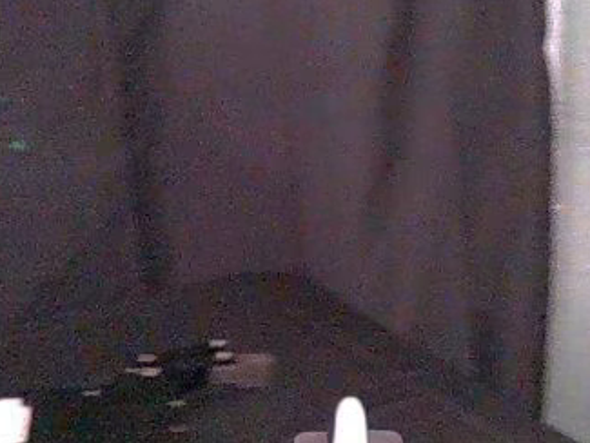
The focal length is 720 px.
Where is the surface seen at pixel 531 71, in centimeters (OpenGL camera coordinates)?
(27.4, 17.4, -81.9)

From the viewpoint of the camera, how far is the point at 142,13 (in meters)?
0.750

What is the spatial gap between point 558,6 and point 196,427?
0.613 meters

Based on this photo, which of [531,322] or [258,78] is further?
[531,322]

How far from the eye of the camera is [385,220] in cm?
89.4

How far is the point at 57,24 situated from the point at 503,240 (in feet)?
1.864

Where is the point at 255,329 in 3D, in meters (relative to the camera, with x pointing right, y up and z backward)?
(-0.041, -0.111, -0.748)

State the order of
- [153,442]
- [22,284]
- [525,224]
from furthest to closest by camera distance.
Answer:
[525,224], [22,284], [153,442]

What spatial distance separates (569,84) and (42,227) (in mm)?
622

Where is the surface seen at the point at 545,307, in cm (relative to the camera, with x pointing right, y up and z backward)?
(31.2, -10.7, -89.4)

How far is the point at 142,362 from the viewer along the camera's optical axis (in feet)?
1.305

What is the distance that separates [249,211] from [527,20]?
15.43 inches

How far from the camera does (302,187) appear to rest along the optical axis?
87.3cm

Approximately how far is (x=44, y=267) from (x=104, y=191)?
0.347 feet

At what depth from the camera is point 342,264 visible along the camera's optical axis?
908 mm

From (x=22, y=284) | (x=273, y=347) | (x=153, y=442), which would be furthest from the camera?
(x=22, y=284)

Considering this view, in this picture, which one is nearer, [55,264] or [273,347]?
[273,347]

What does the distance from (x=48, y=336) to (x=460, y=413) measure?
43.6 centimetres

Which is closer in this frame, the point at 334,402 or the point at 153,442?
the point at 153,442

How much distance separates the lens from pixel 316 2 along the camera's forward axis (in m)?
0.798

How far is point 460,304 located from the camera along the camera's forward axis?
927mm

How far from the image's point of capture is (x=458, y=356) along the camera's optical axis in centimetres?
94.4

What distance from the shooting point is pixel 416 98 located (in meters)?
0.848
